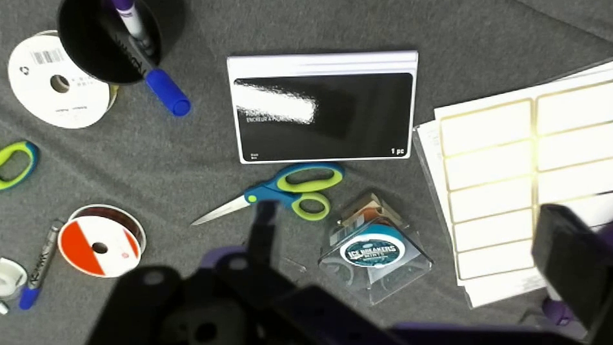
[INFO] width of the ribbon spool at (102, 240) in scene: 3.9 inches
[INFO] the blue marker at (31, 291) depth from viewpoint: 26.1 inches
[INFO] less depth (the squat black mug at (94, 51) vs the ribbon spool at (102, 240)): the squat black mug
